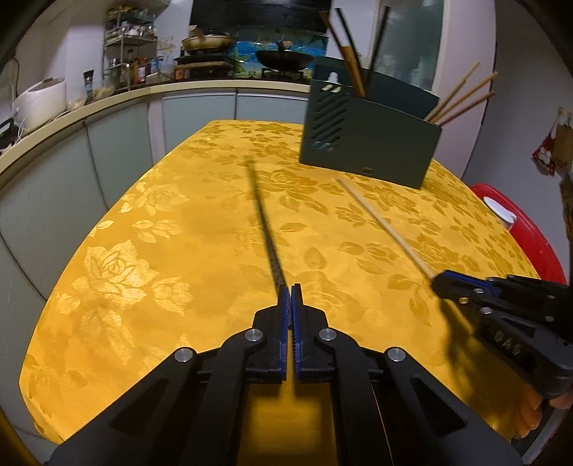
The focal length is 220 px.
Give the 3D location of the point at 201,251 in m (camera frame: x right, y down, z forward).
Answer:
(-0.065, 0.010, 0.161)

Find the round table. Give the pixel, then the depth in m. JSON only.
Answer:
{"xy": [143, 222], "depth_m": 0.175}

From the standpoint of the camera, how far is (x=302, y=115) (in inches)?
34.63

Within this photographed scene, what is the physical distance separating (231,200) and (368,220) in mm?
143

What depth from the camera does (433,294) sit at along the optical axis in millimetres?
151

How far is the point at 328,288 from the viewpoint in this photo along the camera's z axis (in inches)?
5.87

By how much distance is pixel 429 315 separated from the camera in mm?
135

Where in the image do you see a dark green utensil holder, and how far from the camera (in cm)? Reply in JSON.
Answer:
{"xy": [369, 143], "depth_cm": 27.8}

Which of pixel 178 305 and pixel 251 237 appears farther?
pixel 251 237

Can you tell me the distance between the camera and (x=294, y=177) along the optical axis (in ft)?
0.893

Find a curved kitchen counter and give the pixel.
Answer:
(107, 104)

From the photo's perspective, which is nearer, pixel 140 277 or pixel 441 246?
pixel 140 277

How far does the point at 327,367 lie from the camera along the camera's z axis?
0.208 ft

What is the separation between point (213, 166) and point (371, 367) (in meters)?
0.284

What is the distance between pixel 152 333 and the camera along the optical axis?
4.11 inches

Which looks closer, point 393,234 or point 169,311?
point 169,311

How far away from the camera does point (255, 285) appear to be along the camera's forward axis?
5.66 inches

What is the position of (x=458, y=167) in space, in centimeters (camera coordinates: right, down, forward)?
(80.5, -32.7, 75.5)

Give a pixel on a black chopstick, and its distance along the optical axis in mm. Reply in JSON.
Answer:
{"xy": [263, 222], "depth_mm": 196}

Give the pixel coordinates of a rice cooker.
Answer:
[39,99]

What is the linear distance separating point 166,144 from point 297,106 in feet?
2.168

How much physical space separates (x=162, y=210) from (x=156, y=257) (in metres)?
0.066
